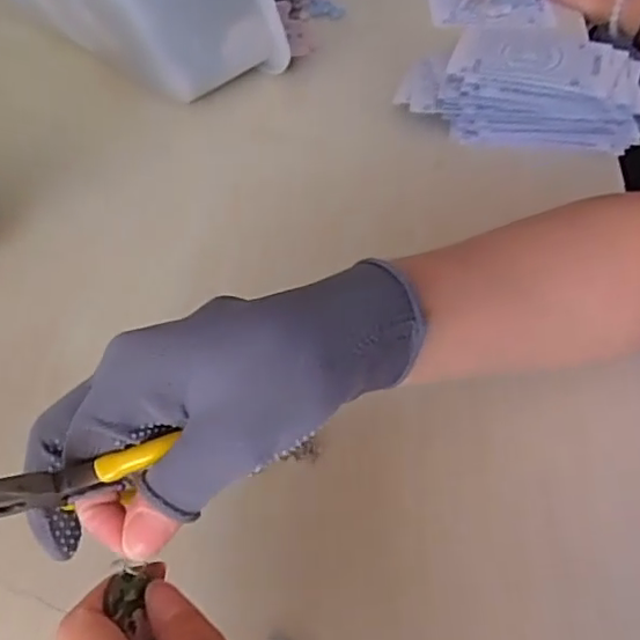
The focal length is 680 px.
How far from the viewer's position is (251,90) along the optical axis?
0.564 m

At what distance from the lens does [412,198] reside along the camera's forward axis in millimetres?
503

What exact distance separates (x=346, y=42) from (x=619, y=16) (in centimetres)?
25.6

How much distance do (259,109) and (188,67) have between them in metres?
0.064

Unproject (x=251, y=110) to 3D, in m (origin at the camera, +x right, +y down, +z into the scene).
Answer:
(-0.058, -0.165, 0.549)

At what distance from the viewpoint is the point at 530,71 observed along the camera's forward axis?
54.0 centimetres

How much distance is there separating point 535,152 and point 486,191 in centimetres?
4.9

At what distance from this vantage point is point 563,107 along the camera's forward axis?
1.726 feet

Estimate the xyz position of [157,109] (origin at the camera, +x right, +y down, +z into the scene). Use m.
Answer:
(-0.134, -0.169, 0.547)

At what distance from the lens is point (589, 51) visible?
57.6 cm

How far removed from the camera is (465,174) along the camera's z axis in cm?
51.7

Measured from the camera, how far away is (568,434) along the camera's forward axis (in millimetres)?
334

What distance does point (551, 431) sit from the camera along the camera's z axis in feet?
1.097

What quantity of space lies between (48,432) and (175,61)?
14.27 inches

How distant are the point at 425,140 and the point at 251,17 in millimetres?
159

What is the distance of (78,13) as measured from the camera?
20.68 inches

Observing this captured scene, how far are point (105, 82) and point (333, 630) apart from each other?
472 millimetres

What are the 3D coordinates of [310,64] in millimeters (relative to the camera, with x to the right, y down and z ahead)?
(-13, -213, 589)
